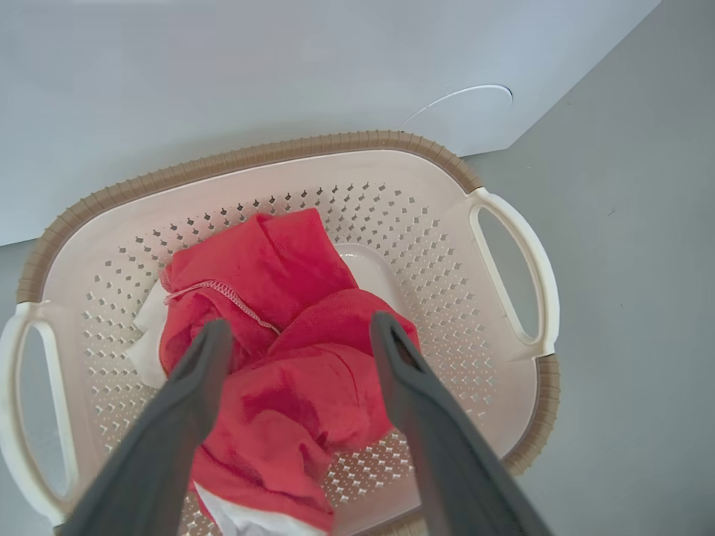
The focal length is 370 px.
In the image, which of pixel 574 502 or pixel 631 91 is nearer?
pixel 574 502

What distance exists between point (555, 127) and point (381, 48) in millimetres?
327

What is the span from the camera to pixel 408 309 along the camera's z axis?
323mm

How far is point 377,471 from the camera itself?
0.24 m

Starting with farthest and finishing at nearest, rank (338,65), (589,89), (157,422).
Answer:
1. (589,89)
2. (338,65)
3. (157,422)

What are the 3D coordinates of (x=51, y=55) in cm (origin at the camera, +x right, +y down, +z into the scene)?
(-13.0, -9.1, 13.3)

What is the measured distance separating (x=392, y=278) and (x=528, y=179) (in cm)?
20.5

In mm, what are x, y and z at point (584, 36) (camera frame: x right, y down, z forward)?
(154, -158, 257)

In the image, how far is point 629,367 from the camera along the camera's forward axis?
386 mm

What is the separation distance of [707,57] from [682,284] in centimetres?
37.9

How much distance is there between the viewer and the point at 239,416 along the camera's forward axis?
164mm

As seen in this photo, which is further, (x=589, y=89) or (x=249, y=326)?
(x=589, y=89)

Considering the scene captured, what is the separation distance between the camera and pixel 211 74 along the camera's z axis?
0.18 metres

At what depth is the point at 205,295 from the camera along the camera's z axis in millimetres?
204

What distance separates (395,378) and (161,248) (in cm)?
21.7

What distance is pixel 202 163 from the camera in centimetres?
20.5

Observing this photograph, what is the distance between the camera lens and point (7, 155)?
17.5 centimetres

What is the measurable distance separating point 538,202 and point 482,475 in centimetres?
40.5

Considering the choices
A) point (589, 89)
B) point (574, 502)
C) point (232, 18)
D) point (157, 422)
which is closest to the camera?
point (157, 422)

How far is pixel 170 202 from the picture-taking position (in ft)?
0.69

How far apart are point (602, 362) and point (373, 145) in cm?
31.8

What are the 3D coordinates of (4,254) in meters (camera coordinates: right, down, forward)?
(-0.313, -0.011, 0.278)

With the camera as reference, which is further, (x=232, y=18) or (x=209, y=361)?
(x=232, y=18)
